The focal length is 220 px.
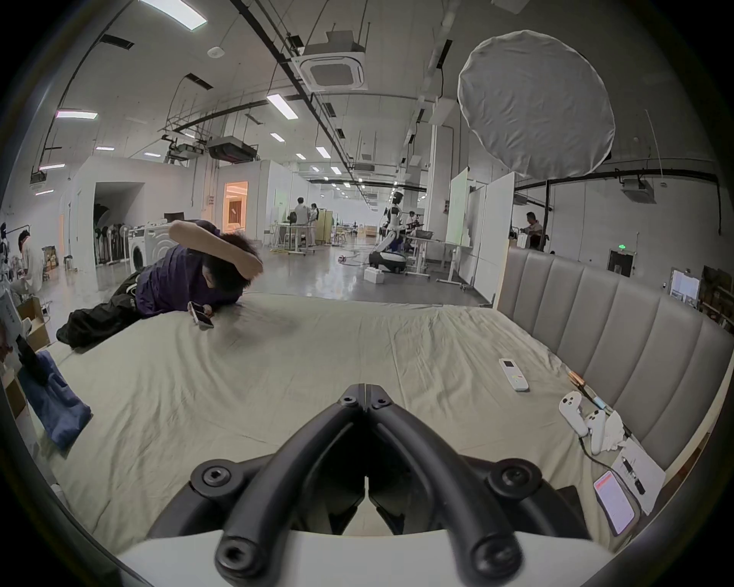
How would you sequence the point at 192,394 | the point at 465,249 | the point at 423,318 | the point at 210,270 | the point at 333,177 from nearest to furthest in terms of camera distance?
1. the point at 192,394
2. the point at 210,270
3. the point at 423,318
4. the point at 465,249
5. the point at 333,177

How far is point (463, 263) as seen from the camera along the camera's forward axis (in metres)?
3.913

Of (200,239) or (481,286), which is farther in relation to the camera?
(481,286)

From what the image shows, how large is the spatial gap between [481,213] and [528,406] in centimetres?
347.9

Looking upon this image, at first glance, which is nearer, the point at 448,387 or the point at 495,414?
the point at 495,414

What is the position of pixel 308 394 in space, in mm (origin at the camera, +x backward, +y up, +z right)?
(-423, -216, -126)

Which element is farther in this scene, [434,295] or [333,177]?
[333,177]

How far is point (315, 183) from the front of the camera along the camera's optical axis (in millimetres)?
5915

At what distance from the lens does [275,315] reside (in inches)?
30.62

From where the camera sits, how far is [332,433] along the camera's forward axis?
69mm

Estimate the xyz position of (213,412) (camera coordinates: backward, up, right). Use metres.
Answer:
(-0.315, -0.234, -0.303)

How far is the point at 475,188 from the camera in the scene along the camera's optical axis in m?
3.520

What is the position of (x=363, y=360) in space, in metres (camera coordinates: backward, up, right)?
(-0.573, -0.180, -0.009)

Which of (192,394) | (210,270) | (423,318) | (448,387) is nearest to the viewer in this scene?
(192,394)

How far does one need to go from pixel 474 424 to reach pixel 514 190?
2.724 metres

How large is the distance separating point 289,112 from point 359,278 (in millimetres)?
4044

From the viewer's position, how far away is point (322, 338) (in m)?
0.665

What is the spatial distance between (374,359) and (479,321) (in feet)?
1.881

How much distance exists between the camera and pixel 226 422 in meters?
0.304

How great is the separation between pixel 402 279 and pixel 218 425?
11.825ft

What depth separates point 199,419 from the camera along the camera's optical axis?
0.288m

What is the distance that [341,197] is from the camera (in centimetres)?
604.4

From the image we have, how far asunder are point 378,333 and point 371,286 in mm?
2498
